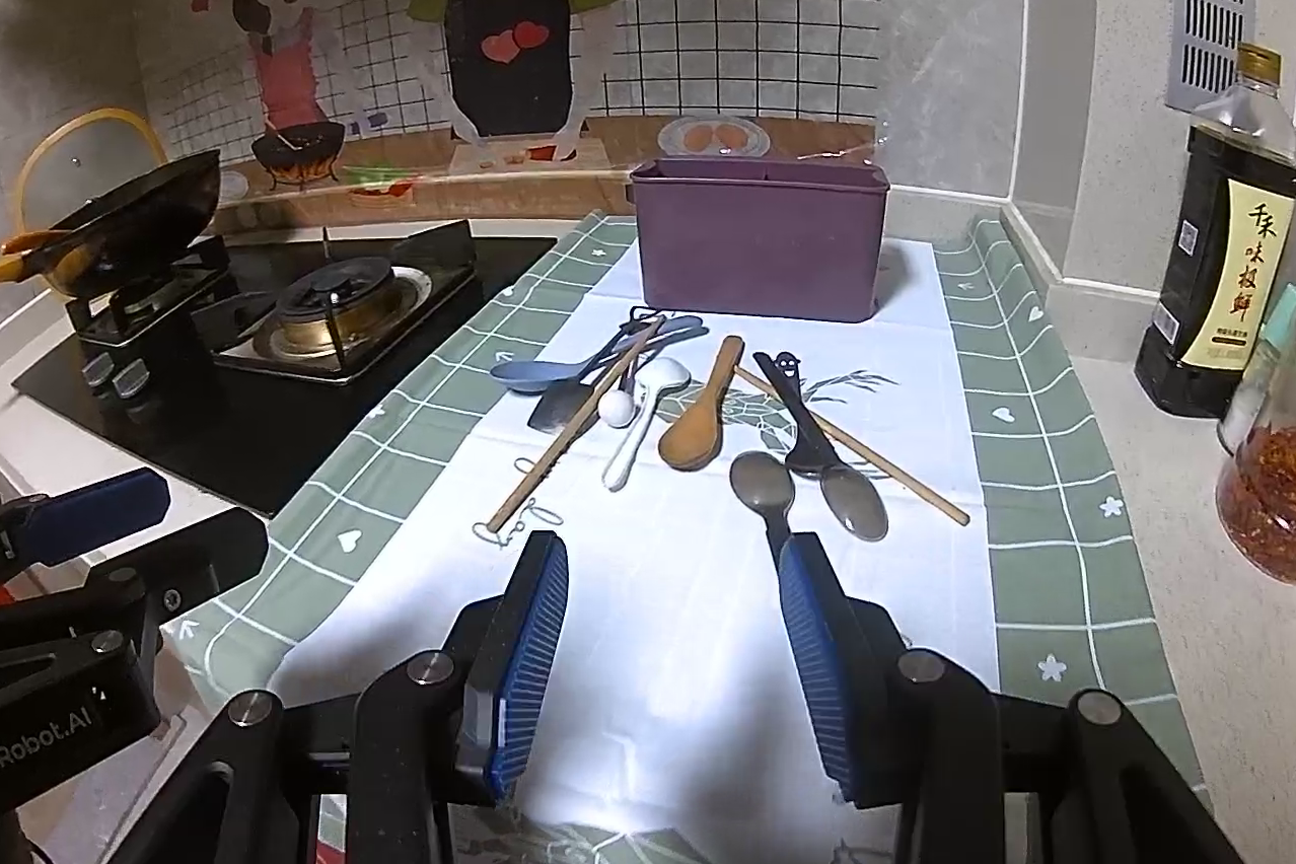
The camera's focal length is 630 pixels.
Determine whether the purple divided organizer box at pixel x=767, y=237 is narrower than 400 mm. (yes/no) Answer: yes
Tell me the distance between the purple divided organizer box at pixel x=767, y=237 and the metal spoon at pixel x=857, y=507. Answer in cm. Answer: 21.9 cm
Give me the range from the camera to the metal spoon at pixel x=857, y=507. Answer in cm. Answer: 30.2 cm
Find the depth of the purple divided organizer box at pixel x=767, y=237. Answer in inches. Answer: 17.3 in
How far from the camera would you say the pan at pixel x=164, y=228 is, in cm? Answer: 56.6 cm
